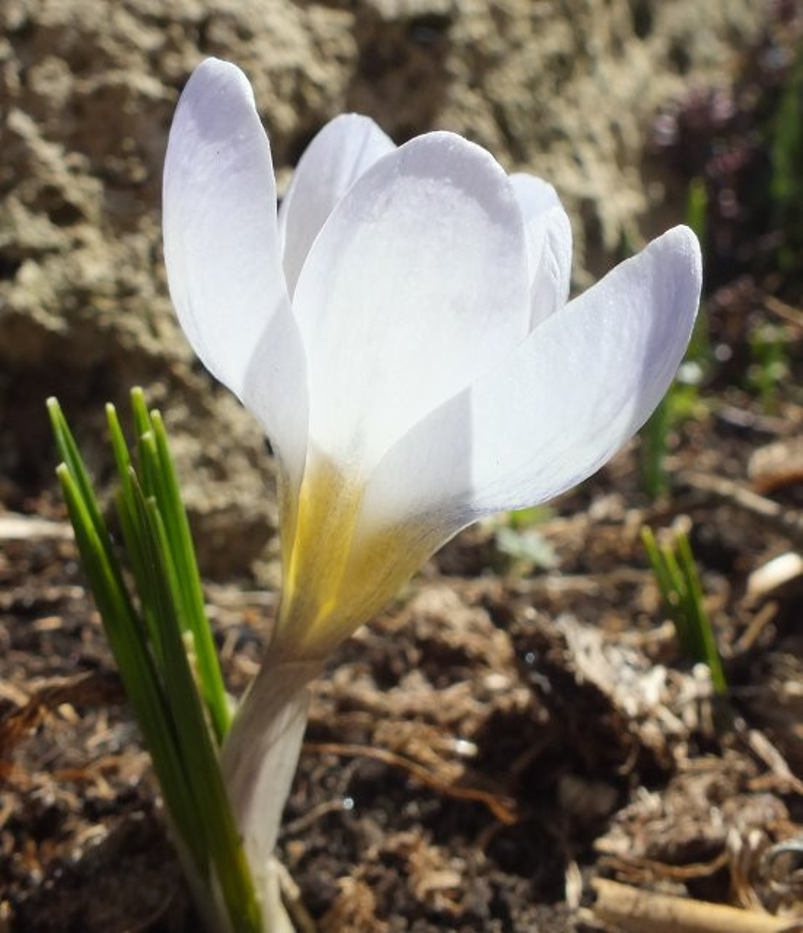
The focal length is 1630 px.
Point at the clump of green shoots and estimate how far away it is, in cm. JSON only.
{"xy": [685, 601], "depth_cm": 20.8}
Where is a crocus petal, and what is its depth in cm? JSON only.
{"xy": [233, 254], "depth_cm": 14.0}
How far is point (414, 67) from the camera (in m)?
0.28
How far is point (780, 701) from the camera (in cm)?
21.2
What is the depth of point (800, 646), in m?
0.23
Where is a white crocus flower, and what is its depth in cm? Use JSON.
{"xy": [398, 357], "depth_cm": 14.3}
